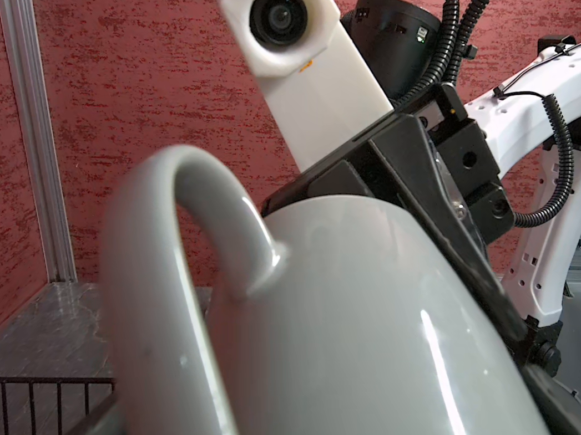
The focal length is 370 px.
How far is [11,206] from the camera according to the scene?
2.297 ft

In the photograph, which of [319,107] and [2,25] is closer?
[319,107]

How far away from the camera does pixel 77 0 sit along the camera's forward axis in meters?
0.641

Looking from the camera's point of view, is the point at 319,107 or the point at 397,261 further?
the point at 319,107

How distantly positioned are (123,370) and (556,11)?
0.826 m

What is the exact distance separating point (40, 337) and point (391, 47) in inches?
26.59

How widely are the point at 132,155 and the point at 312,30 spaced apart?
26.98 inches

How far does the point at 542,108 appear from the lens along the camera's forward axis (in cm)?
29.1

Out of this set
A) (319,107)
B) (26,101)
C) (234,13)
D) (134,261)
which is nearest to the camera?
(134,261)

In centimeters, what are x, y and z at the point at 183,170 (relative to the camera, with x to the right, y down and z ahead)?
(-1.9, -0.8, 7.0)

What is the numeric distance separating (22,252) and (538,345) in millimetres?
825

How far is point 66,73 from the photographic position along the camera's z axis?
689mm

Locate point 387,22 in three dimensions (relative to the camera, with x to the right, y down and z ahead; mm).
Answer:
(56, -104, 199)

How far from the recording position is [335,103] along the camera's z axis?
0.144 meters

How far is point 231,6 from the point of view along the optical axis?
114 mm

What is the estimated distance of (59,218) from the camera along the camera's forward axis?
77.9 centimetres

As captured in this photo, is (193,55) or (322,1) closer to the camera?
(322,1)

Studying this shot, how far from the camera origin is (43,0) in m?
0.644

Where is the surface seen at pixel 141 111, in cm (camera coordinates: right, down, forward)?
(-26.7, -18.6, 70.8)

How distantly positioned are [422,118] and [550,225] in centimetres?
33.1

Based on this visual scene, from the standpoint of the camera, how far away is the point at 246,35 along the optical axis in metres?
0.119

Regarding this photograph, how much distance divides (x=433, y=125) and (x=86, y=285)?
76.5 cm

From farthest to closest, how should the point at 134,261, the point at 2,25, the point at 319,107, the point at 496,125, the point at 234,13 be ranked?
the point at 2,25, the point at 496,125, the point at 319,107, the point at 234,13, the point at 134,261
